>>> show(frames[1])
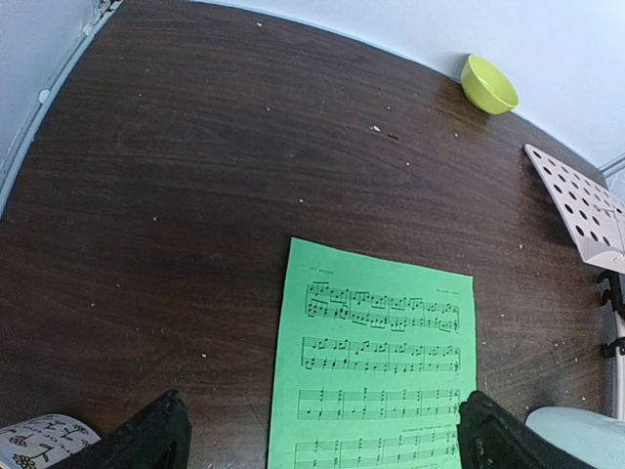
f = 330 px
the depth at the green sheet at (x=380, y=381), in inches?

10.4

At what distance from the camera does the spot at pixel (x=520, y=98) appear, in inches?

20.6

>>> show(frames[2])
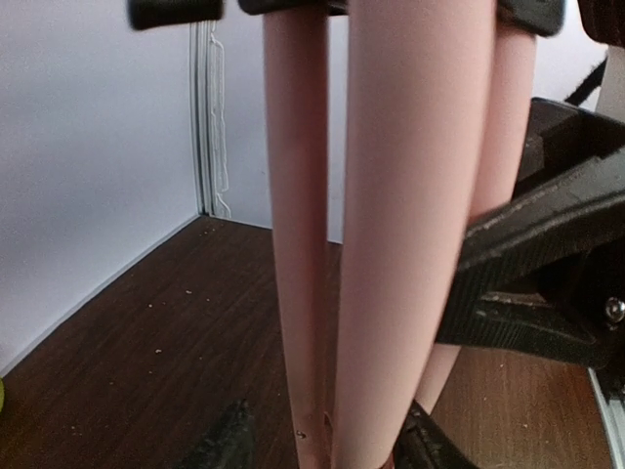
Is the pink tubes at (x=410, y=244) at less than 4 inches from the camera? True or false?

true

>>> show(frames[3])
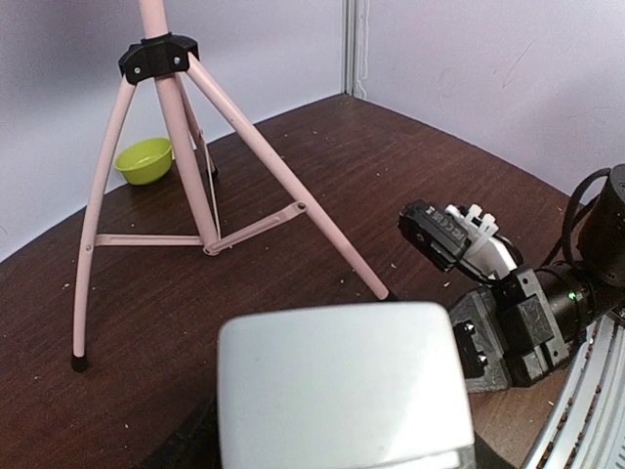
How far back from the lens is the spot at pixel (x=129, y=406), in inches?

10.3

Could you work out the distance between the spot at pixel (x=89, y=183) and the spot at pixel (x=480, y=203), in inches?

26.8

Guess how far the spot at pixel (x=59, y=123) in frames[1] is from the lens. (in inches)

9.3

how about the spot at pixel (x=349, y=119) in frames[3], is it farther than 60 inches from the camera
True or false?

false

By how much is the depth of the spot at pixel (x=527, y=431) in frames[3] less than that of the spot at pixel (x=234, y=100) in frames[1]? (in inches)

3.0

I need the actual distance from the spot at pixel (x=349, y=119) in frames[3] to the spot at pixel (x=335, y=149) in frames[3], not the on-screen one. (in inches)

5.6

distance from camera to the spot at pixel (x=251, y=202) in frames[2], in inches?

26.8

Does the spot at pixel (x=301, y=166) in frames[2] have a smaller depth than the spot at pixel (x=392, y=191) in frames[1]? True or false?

true

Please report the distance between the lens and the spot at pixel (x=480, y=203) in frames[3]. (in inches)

18.7

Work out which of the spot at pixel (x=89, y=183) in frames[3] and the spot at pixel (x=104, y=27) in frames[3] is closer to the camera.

spot at pixel (x=104, y=27) in frames[3]

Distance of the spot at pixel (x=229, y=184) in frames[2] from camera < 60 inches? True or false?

true

